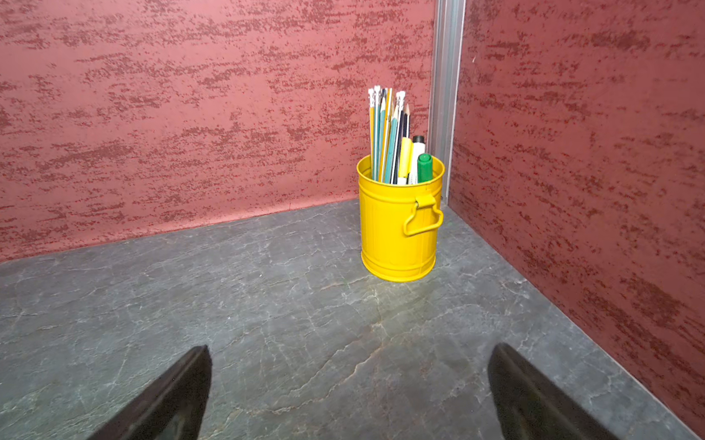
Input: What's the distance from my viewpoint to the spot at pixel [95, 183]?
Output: approximately 41.7 centimetres
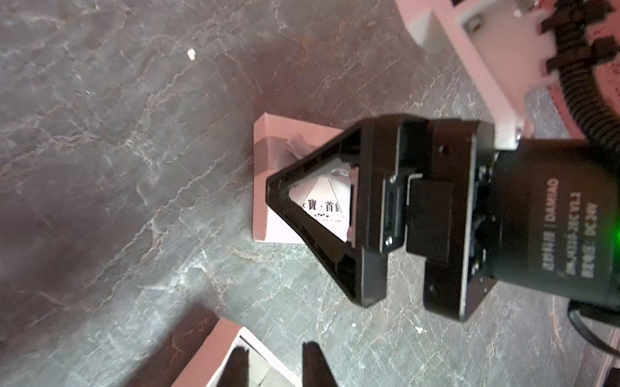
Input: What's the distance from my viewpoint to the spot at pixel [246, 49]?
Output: approximately 22.3 centimetres
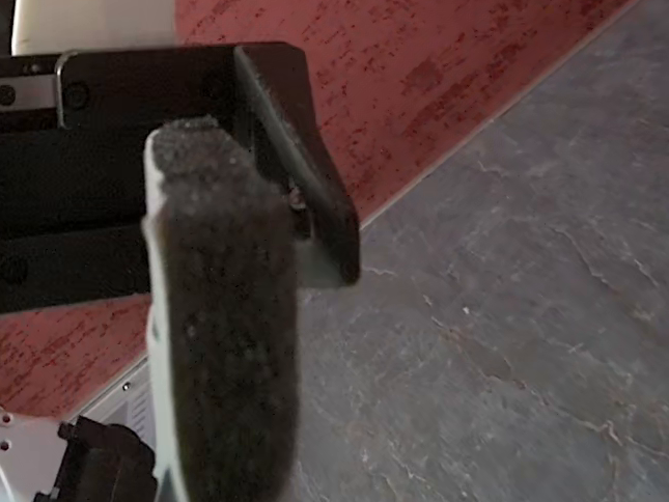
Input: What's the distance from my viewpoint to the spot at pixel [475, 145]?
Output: approximately 65.8 centimetres
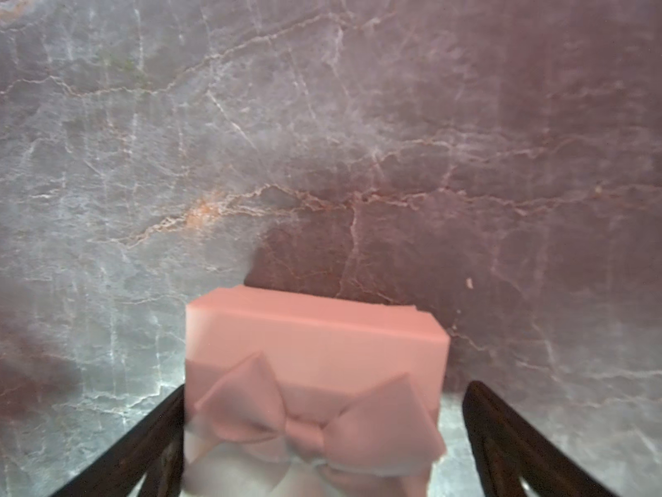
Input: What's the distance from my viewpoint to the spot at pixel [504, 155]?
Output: approximately 10.2 centimetres
